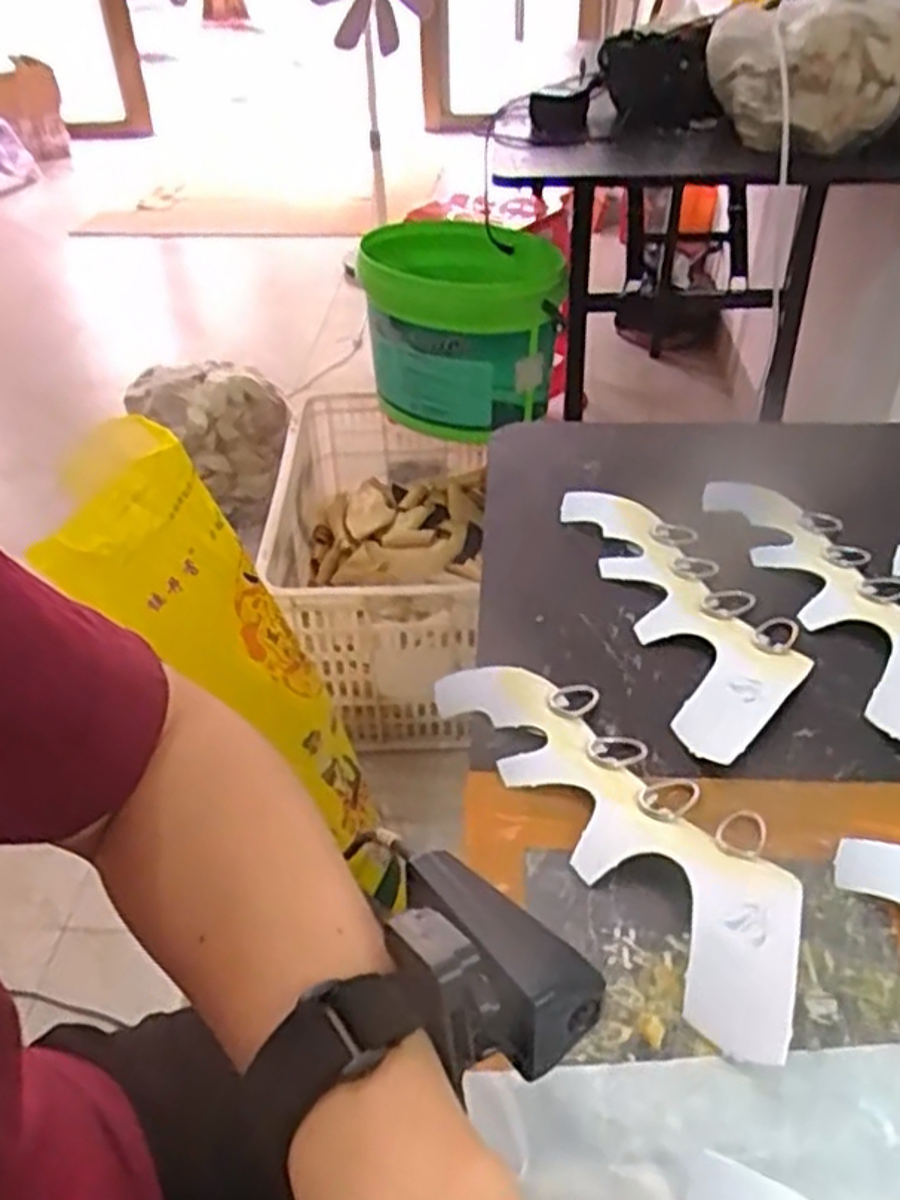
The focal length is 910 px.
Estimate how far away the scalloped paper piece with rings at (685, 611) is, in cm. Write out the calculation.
Opposite edges: (580, 490), (728, 767)
Actual size ~ 17.3 cm
Size in pixels = sqrt((728 - 580)**2 + (767 - 490)**2) = 314 px
Distance = focal length * actual size / size in pixels = 910 * 17.3 / 314 = 50.1 cm
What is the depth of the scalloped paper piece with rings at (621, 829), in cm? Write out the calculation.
Opposite edges: (468, 668), (784, 1062)
Actual size ~ 21.6 cm
Size in pixels = sqrt((784 - 468)**2 + (1062 - 668)**2) = 505 px
Distance = focal length * actual size / size in pixels = 910 * 21.6 / 505 = 38.9 cm
